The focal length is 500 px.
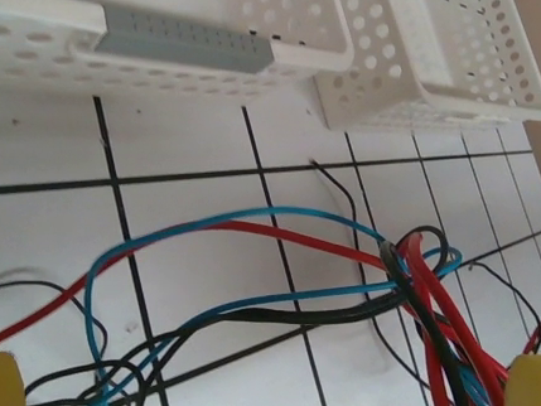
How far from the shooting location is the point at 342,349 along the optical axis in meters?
0.32

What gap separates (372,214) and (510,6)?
286 millimetres

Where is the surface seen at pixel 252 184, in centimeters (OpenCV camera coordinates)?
(-1.1, -1.1, 30.5)

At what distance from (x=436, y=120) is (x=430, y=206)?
0.268 ft

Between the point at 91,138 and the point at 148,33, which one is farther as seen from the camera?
the point at 91,138

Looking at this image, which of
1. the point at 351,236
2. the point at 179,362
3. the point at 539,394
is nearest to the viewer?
the point at 539,394

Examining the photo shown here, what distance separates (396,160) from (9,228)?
1.022ft

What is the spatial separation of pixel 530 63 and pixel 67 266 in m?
0.47

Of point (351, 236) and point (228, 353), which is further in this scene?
point (351, 236)

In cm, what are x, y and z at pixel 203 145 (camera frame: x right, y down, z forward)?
(-3.9, -3.3, 28.8)

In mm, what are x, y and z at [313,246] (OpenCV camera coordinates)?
(26, 27, 311)

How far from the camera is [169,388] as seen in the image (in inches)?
9.18

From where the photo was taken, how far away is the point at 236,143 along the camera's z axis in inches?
12.02

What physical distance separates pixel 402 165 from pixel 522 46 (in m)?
0.19

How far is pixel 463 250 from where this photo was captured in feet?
1.51

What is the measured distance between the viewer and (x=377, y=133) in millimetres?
416

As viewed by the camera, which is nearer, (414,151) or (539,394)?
(539,394)

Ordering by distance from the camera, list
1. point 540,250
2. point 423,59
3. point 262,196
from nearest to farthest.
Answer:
point 262,196
point 423,59
point 540,250

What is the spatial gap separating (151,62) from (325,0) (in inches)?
4.42

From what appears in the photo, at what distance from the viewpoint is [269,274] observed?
29.4 cm

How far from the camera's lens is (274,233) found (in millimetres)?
259

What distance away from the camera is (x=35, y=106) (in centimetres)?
22.7

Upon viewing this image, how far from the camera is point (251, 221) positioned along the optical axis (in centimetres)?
29.7
